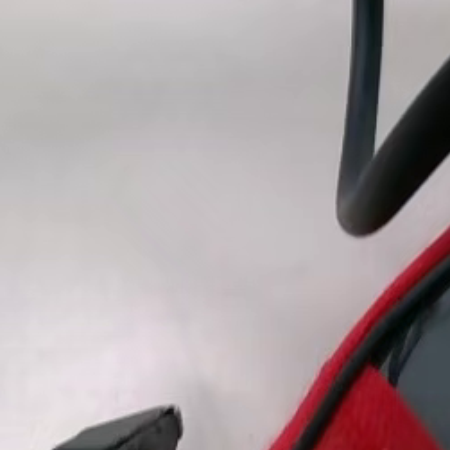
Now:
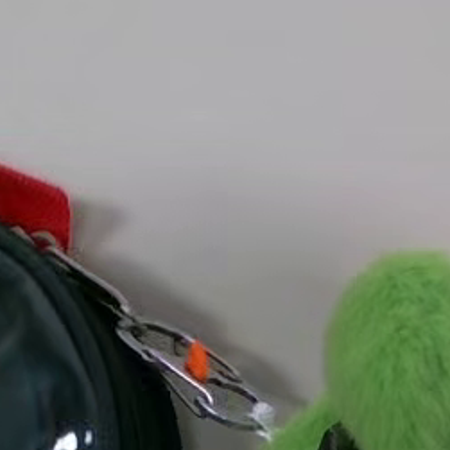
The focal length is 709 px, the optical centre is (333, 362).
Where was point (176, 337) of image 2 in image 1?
out of view
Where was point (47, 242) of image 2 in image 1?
out of view
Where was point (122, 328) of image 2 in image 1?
out of view
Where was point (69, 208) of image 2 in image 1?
out of view
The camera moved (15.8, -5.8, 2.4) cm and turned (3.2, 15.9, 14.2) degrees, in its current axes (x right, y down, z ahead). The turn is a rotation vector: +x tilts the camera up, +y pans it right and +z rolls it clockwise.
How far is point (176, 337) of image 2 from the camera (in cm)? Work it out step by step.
In image 1: out of view, so can't triangulate
Depth ≈ 13.7 cm
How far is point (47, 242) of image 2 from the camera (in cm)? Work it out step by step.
In image 1: out of view, so can't triangulate
Depth ≈ 15.5 cm
